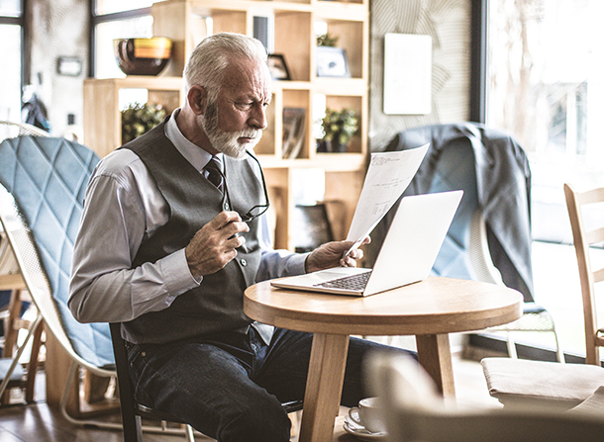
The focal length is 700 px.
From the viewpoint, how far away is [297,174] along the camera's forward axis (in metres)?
3.69

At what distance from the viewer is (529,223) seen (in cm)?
326

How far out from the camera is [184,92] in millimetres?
1832

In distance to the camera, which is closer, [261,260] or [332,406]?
[332,406]

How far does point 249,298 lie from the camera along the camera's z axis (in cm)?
151

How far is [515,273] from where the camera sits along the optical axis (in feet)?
10.4

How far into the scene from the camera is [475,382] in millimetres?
3342

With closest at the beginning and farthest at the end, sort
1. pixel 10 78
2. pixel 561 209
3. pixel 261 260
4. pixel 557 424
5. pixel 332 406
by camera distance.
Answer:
pixel 557 424 → pixel 332 406 → pixel 261 260 → pixel 561 209 → pixel 10 78

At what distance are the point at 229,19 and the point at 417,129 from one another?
109 cm

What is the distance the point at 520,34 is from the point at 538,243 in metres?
1.10

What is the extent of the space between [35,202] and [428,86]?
2220 mm

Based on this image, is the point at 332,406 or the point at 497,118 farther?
the point at 497,118

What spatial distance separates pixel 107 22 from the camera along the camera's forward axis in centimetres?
636

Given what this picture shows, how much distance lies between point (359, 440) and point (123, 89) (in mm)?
1809

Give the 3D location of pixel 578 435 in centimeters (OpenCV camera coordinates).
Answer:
(21, 16, 52)

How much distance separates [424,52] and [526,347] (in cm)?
161

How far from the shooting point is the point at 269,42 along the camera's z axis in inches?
149

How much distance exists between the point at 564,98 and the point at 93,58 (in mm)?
4599

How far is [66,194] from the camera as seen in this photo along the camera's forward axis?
2.37 m

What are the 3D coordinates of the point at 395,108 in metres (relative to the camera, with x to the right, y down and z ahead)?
(0.48, -0.58, 3.63)

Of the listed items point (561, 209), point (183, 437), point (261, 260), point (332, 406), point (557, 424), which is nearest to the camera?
point (557, 424)

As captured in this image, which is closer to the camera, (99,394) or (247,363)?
(247,363)

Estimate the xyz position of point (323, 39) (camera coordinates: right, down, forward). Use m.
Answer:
(0.11, -0.90, 3.49)
